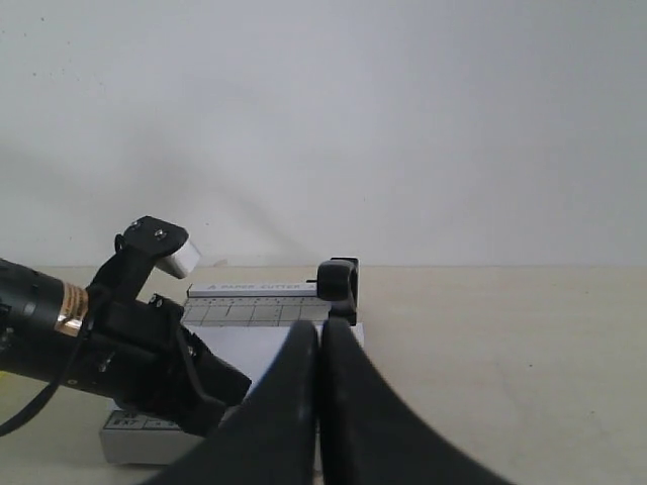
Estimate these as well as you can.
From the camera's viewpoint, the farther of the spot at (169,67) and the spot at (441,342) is the spot at (169,67).
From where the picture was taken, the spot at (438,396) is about 44.8cm away.
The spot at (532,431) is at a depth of 40.5cm.
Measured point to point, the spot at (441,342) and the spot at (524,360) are 8.1cm apart.
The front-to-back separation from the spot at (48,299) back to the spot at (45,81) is 37.4cm.
